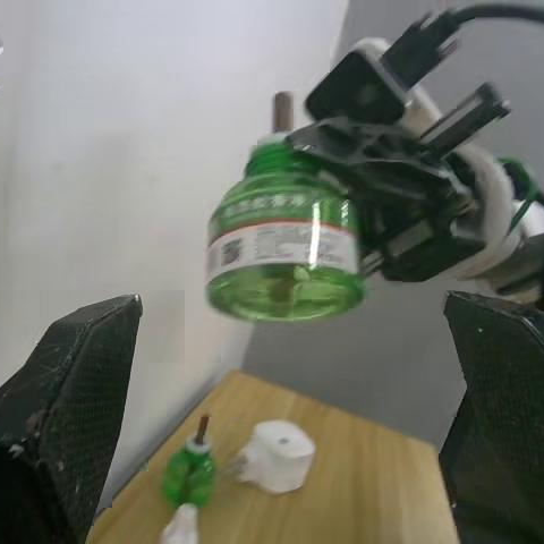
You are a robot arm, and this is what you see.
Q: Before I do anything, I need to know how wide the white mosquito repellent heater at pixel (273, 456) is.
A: That'd be about 2.2 inches.
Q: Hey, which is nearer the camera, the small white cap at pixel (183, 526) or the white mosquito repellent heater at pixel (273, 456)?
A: The nearer one is the small white cap.
